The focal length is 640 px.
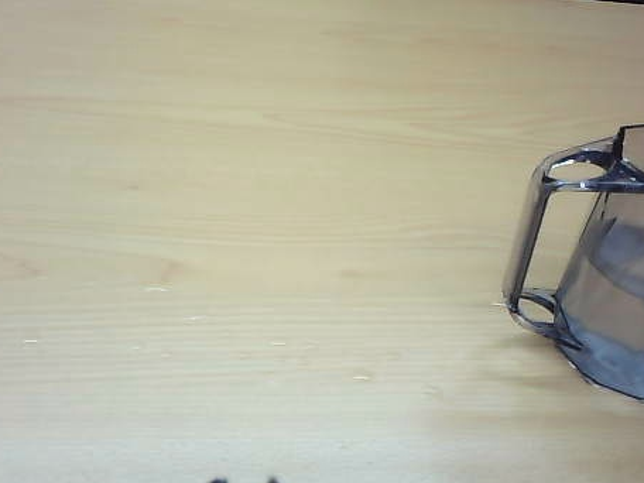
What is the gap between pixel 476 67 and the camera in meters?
0.631

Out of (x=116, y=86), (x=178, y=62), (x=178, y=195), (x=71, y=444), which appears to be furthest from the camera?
(x=178, y=62)

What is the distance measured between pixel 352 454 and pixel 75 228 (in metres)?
0.200

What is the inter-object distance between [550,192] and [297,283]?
0.445 ft

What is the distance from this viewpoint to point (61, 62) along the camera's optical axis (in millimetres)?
534

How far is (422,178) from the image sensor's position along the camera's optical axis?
43.8cm

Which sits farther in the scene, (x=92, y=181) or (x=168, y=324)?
(x=92, y=181)

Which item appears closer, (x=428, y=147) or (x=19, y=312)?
(x=19, y=312)

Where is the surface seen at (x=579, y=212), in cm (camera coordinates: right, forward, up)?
(16.7, 42.2, 1.9)

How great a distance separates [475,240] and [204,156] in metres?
0.187

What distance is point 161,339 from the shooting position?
29.1 cm

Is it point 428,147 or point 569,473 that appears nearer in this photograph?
point 569,473

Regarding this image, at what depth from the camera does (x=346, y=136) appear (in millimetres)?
479

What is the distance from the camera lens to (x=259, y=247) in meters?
0.355

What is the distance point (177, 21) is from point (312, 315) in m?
0.444

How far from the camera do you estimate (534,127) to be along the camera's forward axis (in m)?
0.527

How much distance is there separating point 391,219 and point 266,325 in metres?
0.123

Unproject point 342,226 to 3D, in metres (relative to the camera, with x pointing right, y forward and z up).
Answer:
(0.012, 0.381, 0.009)

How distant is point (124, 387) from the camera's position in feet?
0.874

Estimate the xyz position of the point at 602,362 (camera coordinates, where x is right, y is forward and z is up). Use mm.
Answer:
(125, 290, -54)

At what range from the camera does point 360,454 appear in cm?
25.3

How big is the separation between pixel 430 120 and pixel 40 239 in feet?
1.017

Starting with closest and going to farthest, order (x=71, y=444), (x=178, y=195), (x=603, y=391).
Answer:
(x=71, y=444) → (x=603, y=391) → (x=178, y=195)
